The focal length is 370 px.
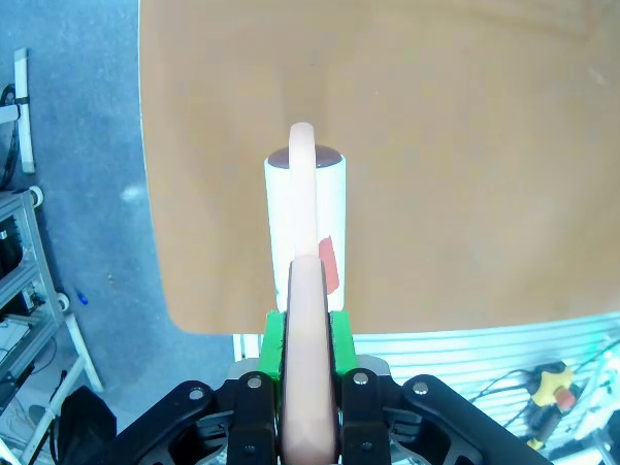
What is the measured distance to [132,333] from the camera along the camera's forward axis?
149.3cm

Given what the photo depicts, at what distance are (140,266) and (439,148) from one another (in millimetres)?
1280

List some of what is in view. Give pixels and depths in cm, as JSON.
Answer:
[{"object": "drum", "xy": [282, 213], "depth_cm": 17.8}, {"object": "table", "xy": [437, 136], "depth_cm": 40.0}]

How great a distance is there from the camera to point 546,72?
1.207ft

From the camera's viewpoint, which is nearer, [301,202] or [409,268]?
[301,202]

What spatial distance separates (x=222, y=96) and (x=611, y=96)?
1.695 feet

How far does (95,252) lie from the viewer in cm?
133.9

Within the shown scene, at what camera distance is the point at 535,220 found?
1.443 feet

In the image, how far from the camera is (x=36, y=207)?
4.104ft

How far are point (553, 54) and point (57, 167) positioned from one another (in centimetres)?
152.9

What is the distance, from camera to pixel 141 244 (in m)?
1.333

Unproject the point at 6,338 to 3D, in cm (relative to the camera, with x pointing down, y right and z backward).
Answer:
(48.3, -138.1, -125.3)

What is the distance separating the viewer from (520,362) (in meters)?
0.644

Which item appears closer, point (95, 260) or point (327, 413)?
point (327, 413)

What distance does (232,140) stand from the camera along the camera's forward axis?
0.398 meters

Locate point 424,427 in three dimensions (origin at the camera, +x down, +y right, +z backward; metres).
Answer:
(0.055, 0.032, -0.092)

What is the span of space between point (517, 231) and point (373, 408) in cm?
44.0

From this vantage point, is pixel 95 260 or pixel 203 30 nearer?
pixel 203 30
